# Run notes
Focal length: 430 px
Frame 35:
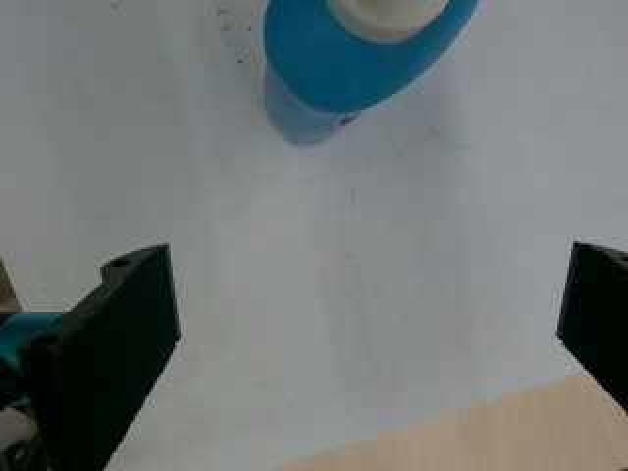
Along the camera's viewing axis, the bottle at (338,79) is 12.5 centimetres out.
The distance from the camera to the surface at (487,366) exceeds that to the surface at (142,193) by 4.4 centimetres.
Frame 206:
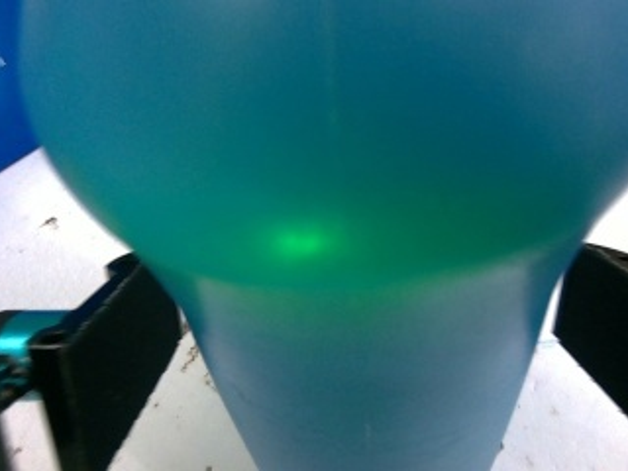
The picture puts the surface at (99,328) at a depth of 7.0 centimetres.
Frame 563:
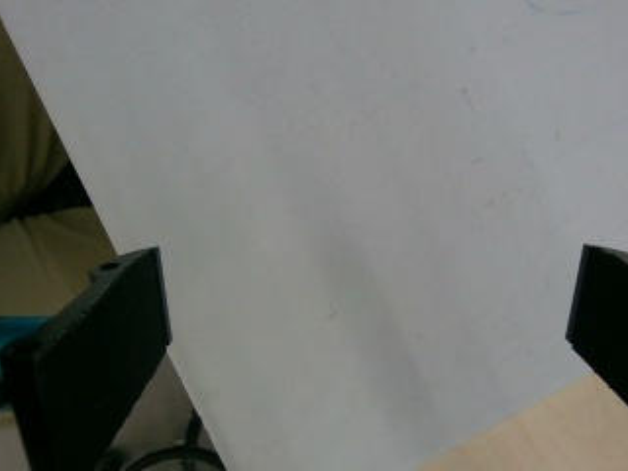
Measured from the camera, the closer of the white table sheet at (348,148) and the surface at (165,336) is the surface at (165,336).
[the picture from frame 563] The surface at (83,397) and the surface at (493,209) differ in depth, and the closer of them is the surface at (83,397).
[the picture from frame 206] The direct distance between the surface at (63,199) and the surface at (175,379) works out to 17.1 centimetres.
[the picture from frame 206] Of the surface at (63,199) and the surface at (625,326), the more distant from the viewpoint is the surface at (63,199).
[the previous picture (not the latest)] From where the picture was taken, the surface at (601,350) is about 8.4 centimetres away.
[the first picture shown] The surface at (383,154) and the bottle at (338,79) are 17.5 centimetres apart.
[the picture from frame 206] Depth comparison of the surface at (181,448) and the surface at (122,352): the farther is the surface at (181,448).
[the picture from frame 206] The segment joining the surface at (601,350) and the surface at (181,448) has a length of 14.7 centimetres.
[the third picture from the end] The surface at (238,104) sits 28.2 centimetres from the camera.
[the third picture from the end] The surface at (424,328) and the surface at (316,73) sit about 24.1 centimetres from each other.
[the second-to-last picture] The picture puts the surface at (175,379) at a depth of 18.4 centimetres.
